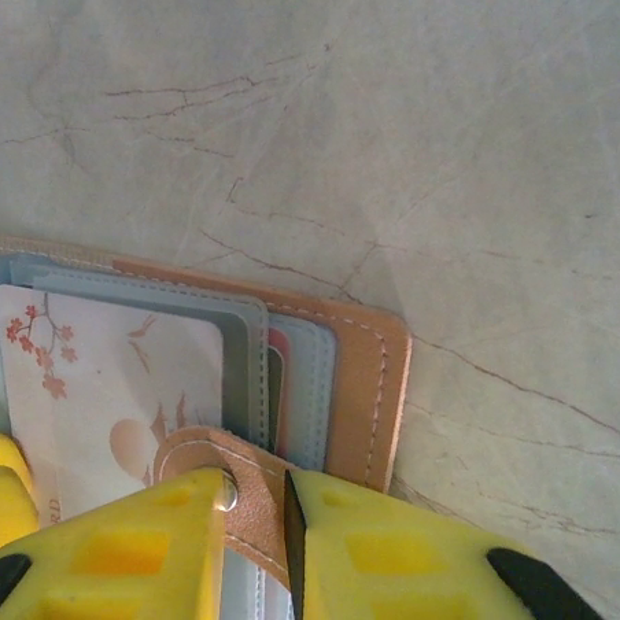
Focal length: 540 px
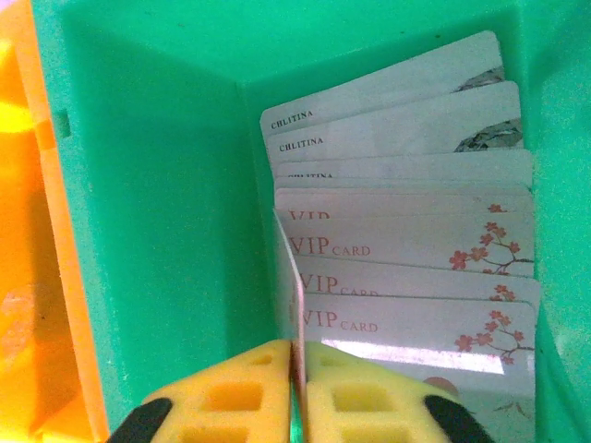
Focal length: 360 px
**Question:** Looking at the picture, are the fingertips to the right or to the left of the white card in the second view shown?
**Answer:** left

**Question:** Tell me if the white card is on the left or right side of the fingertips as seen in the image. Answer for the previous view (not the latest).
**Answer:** left

